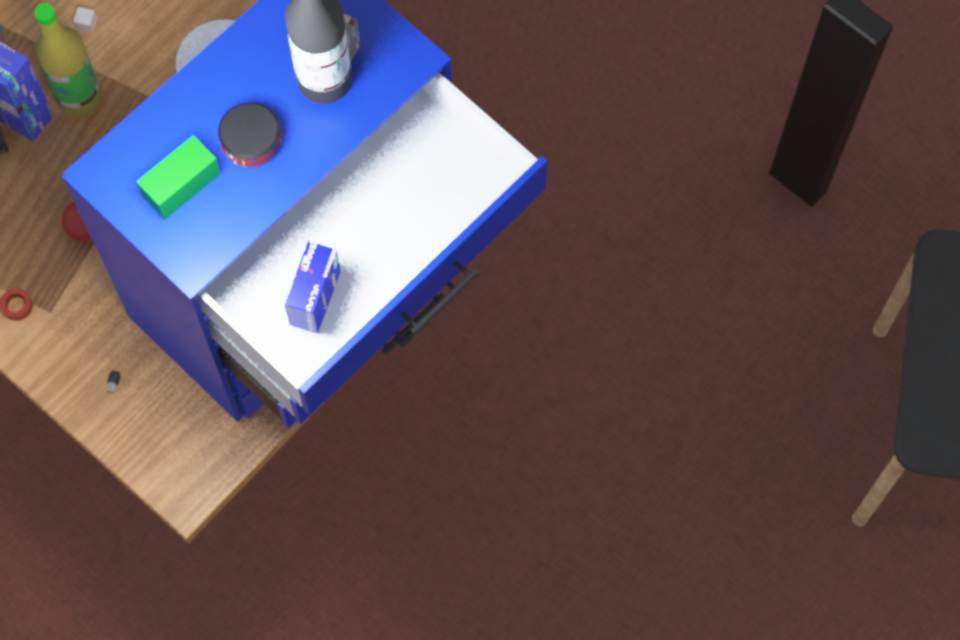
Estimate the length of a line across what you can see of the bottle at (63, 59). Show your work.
Actual size ~ 7.3 cm
Edges: (43, 69), (85, 50)
Apparent size = sqrt((85 - 43)**2 + (69 - 50)**2) = 46 px
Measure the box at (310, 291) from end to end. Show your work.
Actual size ~ 11.9 cm
Edges: (297, 327), (327, 246)
Apparent size = sqrt((327 - 297)**2 + (327 - 246)**2) = 86 px
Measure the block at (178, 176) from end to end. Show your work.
Actual size ~ 10.6 cm
Edges: (148, 202), (209, 152)
Apparent size = sqrt((209 - 148)**2 + (202 - 152)**2) = 79 px
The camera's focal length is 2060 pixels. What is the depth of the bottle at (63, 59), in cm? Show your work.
Distance = focal length * actual size / apparent size = 2060 * 7.3 / 46 = 326.9 cm
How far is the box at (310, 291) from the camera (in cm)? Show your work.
Distance = focal length * actual size / apparent size = 2060 * 11.9 / 86 = 285.0 cm
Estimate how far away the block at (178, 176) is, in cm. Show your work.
Distance = focal length * actual size / apparent size = 2060 * 10.6 / 79 = 276.4 cm
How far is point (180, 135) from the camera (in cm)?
282.3
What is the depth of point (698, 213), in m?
4.069
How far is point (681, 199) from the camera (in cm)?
407.9
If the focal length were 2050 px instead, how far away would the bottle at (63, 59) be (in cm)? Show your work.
Distance = focal length * actual size / apparent size = 2050 * 7.3 / 46 = 325.3 cm
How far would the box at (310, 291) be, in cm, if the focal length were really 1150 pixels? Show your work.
Distance = focal length * actual size / apparent size = 1150 * 11.9 / 86 = 159.1 cm
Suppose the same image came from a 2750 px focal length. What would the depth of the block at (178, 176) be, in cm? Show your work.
Distance = focal length * actual size / apparent size = 2750 * 10.6 / 79 = 369.0 cm
